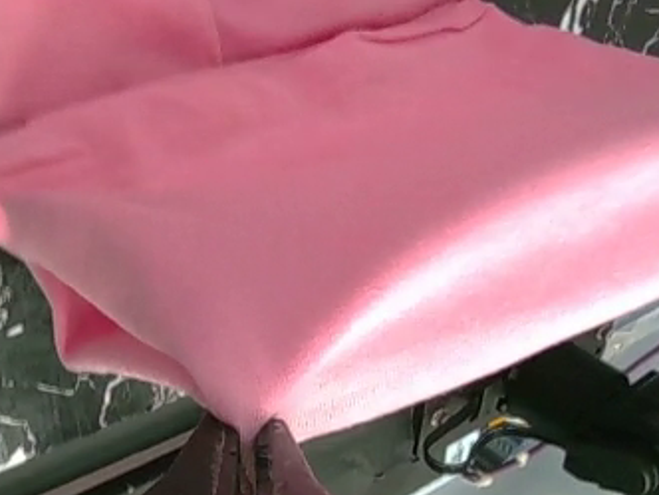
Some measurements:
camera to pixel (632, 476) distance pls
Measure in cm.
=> The camera is 44 centimetres from pixel (632, 476).
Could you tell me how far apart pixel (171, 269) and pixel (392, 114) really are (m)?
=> Roughly 0.11 metres.
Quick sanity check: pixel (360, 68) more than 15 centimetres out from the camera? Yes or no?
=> yes
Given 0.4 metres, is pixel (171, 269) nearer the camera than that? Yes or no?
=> yes
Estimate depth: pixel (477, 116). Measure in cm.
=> I'd estimate 25 centimetres.
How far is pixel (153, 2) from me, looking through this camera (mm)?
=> Pixel (153, 2) sits about 260 millimetres away.
